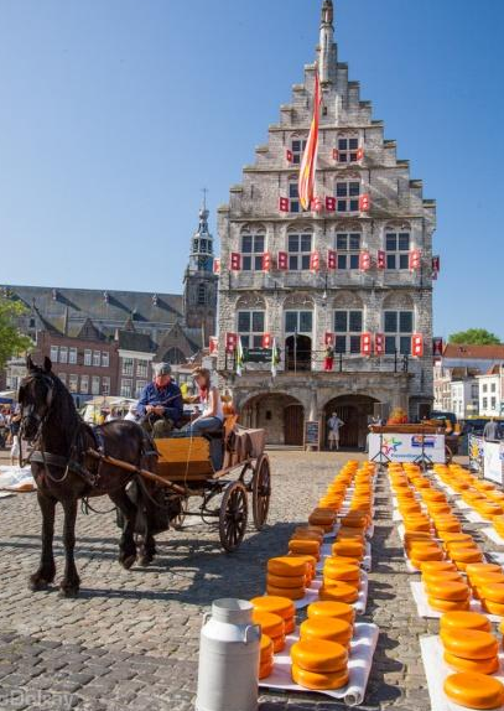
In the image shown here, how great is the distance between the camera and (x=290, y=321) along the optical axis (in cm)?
3073

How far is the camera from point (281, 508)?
11.7 metres

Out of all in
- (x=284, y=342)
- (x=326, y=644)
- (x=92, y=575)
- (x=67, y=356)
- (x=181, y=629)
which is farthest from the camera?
(x=67, y=356)

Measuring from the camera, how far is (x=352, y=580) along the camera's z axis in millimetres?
5606

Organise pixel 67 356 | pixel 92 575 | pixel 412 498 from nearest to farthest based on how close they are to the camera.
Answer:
pixel 92 575
pixel 412 498
pixel 67 356

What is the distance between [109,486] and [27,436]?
45.7 inches

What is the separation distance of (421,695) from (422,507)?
6652mm

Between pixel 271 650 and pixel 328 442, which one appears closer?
pixel 271 650

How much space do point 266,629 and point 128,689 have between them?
934mm

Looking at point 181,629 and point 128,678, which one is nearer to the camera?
point 128,678

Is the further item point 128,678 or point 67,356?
point 67,356

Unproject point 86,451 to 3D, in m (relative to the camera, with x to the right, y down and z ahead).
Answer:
(-1.57, 0.91, 6.06)

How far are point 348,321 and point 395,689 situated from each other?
87.8ft

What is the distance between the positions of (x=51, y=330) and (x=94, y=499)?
6330 cm

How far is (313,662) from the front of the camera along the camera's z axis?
3.80m

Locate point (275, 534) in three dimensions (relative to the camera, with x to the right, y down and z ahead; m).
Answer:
(0.33, 2.51, 9.05)

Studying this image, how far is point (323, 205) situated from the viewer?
30623 millimetres

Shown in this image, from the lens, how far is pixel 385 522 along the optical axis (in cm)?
1019

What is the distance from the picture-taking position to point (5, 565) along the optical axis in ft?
22.7

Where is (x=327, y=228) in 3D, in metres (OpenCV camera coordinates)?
(3.65, -6.14, 30.64)

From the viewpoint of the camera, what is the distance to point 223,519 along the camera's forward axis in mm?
7081

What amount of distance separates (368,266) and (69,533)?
1011 inches

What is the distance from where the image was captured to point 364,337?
2956cm
